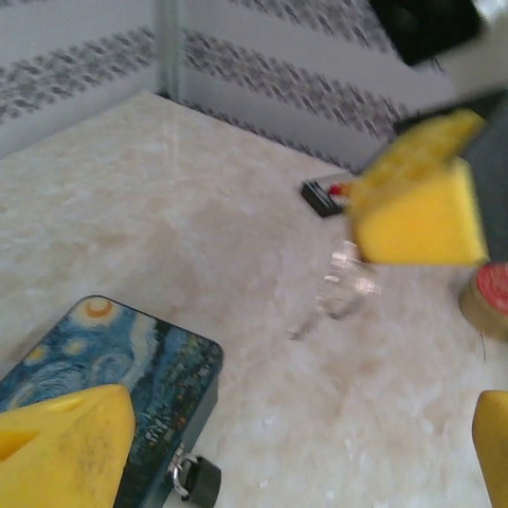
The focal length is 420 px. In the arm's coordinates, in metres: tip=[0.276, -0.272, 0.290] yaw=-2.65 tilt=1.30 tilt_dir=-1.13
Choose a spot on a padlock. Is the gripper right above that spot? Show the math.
Padlock: at (196, 482)
Where the gripper would land: below the picture
Gap right in the picture ≈ -0.032 m
Gap up in the picture ≈ 0.068 m
Picture right, in the arm's axes = (cos(yaw), sin(yaw)) = (cos(-2.65), sin(-2.65)) = (-0.882, -0.472)
Picture up, in the arm's axes = (-sin(yaw), cos(yaw)) = (0.472, -0.882)
Move = gap right × picture right + gap up × picture up = -0.032 × (-0.882, -0.472) + 0.068 × (0.472, -0.882) = (0.060, -0.045) m
Target = tip + move = (0.276, -0.272) + (0.060, -0.045) = (0.336, -0.317) m
Distance to move = √(0.060² + (-0.045)²) = 0.075 m
Lined up (within 0.02 m)? 0.075 ≥ 0.02, so no
